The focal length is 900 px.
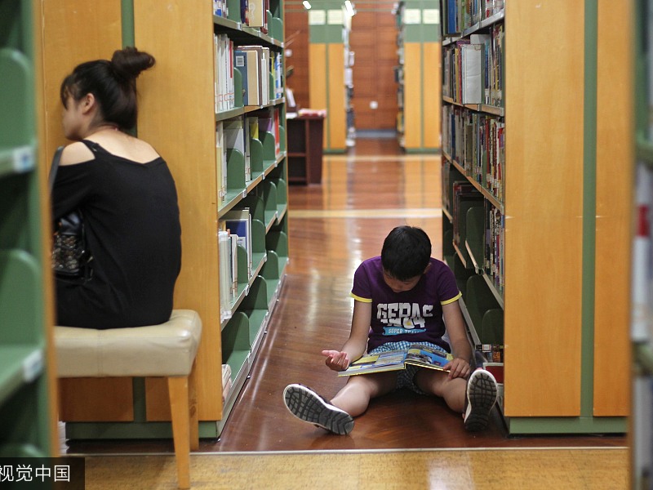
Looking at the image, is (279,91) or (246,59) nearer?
(246,59)

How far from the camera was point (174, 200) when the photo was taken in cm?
292

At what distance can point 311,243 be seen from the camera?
7.30 metres

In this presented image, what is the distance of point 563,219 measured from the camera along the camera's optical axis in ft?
10.0

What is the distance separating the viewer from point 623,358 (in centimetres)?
310

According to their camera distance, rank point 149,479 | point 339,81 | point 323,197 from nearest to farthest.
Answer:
point 149,479 → point 323,197 → point 339,81

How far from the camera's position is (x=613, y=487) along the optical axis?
9.19ft

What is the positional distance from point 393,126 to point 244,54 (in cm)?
1508

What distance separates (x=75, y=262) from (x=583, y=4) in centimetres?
184

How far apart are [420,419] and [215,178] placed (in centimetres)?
121

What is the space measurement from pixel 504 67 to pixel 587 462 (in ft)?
4.43

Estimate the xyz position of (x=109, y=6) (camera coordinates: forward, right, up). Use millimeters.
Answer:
(3003, -724, 795)

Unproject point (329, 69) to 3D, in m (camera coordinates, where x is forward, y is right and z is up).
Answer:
(15.17, 0.05, 2.96)

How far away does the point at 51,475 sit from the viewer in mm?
1719

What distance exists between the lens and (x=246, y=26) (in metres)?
4.09

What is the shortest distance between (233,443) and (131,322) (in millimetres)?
684

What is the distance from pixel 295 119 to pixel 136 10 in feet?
25.6

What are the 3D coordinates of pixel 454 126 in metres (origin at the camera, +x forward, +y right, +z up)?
(5.35, 0.76, 0.71)

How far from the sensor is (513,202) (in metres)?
3.06

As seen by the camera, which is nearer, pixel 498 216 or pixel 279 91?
pixel 498 216

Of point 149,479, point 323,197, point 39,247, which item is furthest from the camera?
point 323,197

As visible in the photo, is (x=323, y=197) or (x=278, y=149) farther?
(x=323, y=197)

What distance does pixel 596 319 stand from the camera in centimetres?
310
